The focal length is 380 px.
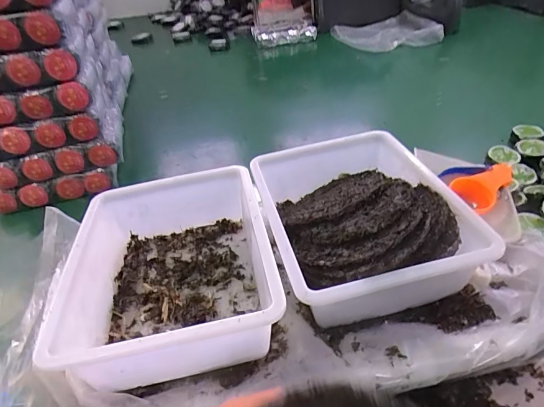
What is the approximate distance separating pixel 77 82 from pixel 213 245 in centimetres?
173.6

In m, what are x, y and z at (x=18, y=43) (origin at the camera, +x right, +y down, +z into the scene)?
(-1.249, -0.791, 1.895)

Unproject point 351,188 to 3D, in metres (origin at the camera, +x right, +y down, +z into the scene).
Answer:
(0.142, -0.026, 0.685)

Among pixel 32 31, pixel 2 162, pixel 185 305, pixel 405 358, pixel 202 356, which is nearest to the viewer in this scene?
pixel 202 356

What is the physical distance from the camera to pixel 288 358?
50.2 centimetres

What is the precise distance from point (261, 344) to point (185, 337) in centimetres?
10.9

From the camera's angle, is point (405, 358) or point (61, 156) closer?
point (405, 358)

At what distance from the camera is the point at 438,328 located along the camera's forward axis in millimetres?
537

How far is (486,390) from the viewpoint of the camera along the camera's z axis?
2.065 feet

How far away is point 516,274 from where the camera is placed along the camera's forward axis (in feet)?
1.936

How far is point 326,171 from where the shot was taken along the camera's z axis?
30.82 inches

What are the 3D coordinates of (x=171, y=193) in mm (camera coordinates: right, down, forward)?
(-190, -19, 724)

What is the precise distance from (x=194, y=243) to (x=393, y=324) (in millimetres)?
375

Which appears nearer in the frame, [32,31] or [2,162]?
[32,31]

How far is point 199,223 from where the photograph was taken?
0.755 m

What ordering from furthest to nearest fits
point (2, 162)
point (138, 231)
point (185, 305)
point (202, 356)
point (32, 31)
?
point (2, 162)
point (32, 31)
point (138, 231)
point (185, 305)
point (202, 356)

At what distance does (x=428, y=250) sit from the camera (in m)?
0.532

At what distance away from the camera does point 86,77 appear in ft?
7.848

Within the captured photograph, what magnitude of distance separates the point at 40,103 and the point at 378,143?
79.07 inches

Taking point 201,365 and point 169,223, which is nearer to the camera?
point 201,365

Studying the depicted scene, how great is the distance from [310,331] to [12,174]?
222.4 centimetres

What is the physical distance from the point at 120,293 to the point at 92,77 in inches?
83.71

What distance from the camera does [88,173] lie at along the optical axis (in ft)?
7.406
